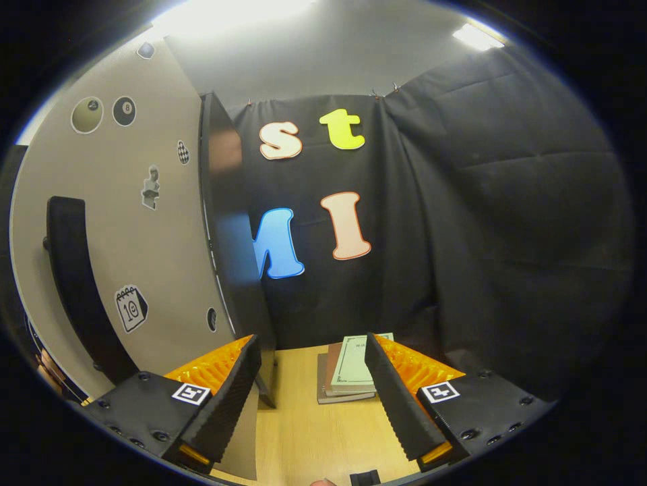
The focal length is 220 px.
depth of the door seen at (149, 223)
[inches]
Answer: 7.1 inches.
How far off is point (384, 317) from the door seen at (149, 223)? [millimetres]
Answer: 846 millimetres.
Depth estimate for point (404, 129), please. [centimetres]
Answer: 79.7 centimetres.
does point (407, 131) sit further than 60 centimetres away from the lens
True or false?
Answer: True.
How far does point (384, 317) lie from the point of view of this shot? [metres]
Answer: 0.801 metres.
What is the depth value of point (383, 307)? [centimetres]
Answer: 80.4 centimetres.
